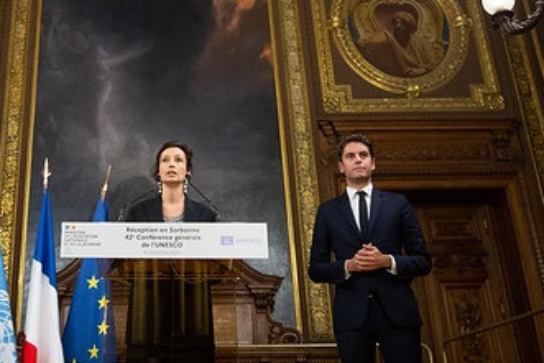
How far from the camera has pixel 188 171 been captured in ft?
10.1

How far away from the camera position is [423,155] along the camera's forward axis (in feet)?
25.0

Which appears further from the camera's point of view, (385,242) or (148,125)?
(148,125)

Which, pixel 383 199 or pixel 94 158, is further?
pixel 94 158

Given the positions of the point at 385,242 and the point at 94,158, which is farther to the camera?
the point at 94,158

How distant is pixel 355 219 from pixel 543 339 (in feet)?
14.6

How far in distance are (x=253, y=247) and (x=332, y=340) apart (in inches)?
172

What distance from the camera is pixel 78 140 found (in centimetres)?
704

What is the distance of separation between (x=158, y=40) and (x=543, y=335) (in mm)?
4764

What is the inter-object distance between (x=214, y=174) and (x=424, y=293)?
2.44 metres

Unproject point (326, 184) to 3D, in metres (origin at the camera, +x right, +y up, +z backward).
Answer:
(0.51, -0.02, -7.30)

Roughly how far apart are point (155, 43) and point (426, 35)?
305cm

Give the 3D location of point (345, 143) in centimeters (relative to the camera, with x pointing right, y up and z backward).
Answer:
(34, 19, -346)

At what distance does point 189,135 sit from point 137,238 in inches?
189

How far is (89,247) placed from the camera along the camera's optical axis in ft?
8.03

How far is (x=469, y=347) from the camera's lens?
24.7ft

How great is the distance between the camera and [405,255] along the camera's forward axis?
10.9 ft

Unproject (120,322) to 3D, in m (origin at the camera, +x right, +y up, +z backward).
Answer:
(-1.35, -1.24, -6.15)

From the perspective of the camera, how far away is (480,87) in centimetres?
801

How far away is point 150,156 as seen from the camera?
714cm

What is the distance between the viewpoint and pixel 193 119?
289 inches
